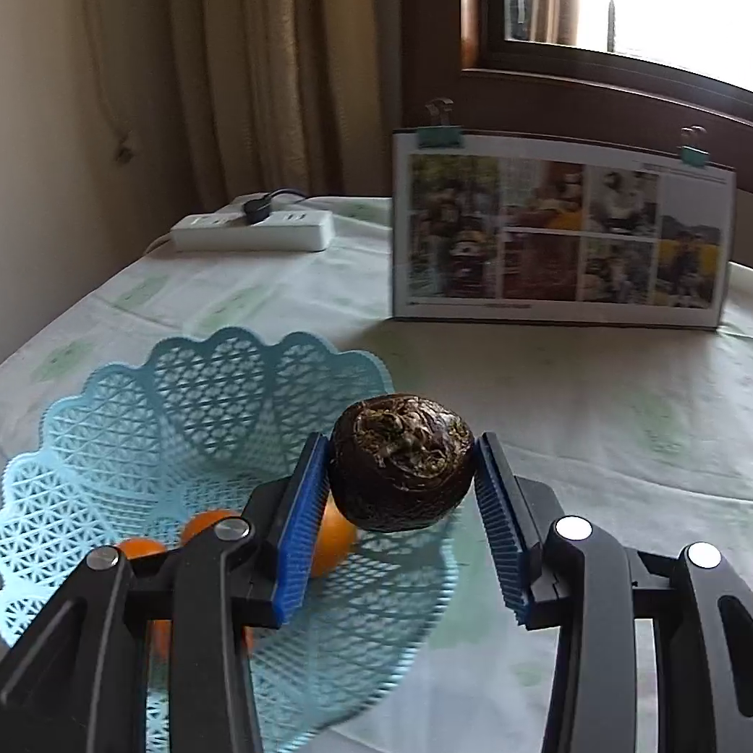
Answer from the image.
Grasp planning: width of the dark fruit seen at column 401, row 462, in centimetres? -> About 3.7 centimetres
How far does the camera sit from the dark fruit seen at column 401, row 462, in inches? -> About 4.1 inches
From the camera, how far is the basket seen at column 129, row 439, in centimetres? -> About 21.1 centimetres
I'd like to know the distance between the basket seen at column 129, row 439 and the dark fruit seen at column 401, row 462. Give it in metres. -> About 0.188 metres
